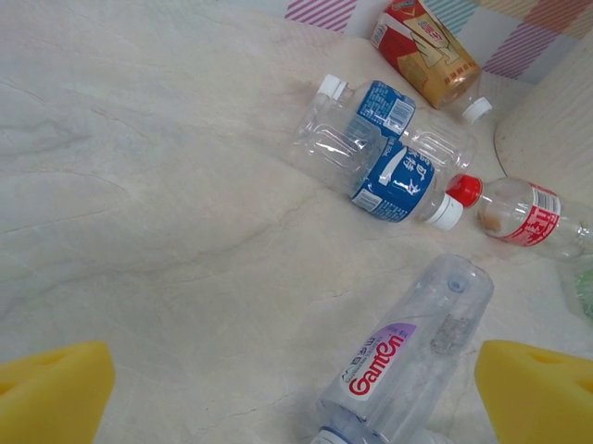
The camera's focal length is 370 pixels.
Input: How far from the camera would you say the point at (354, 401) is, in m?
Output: 0.191
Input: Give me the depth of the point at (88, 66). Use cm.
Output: 31.2
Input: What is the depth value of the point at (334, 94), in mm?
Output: 343
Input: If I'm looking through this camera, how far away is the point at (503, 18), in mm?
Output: 529
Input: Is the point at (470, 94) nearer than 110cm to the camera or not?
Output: Yes
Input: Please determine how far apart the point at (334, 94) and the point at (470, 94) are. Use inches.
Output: 8.1
